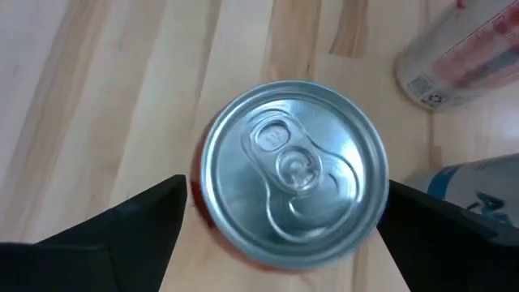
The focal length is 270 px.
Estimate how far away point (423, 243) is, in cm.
7.6
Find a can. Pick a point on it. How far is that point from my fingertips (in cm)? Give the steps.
Where the fingertips would meet: pixel (283, 188), depth ~ 10.9 cm
Can: pixel (290, 178), depth ~ 7.6 cm
Ahead = object depth - fingertip depth = 7.6 - 10.9 = -3.3 cm
Right of the fingertips ~ -0.1 cm
Down from the fingertips ~ -0.8 cm
Distance = sqrt(ahead**2 + right**2 + down**2) = sqrt((-3.3)**2 + (-0.1)**2 + (-0.8)**2) = 3.4 cm
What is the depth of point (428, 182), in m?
0.171
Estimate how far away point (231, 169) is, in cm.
7.6
